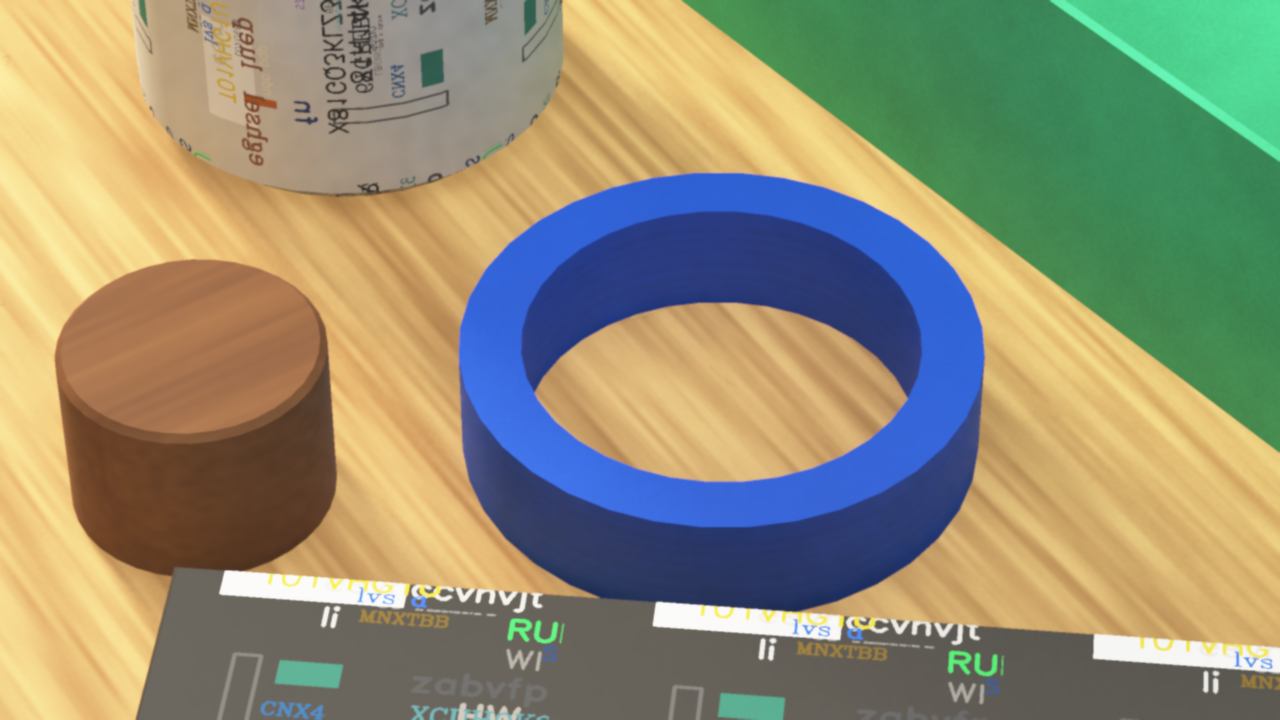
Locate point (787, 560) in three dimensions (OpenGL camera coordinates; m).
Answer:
(0.027, -0.037, -0.778)

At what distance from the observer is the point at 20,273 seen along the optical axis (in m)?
0.86

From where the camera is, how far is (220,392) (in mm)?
778

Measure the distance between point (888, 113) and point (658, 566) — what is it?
140 millimetres

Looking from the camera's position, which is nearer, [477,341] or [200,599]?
[200,599]

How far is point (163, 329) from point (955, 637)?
0.16 metres

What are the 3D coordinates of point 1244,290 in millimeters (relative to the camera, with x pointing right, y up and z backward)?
(114, 13, -805)

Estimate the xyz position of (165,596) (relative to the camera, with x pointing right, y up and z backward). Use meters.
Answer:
(-0.088, -0.044, -0.792)

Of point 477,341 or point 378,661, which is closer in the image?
point 378,661

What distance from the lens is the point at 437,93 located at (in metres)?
0.86

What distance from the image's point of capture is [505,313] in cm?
81.3

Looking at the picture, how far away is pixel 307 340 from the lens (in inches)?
31.03

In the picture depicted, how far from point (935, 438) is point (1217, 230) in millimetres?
69

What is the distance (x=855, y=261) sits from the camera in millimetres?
830

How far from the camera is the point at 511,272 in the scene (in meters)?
0.82

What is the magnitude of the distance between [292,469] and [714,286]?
0.11 metres

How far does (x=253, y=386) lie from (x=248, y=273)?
31 millimetres

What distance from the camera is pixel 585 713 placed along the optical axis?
71.4 cm

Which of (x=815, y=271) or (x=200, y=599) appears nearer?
(x=200, y=599)

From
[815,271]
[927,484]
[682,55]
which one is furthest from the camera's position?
[682,55]

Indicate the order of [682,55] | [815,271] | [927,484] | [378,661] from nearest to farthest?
[378,661] < [927,484] < [815,271] < [682,55]

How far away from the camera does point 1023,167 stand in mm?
846

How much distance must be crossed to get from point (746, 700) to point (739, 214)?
0.482ft
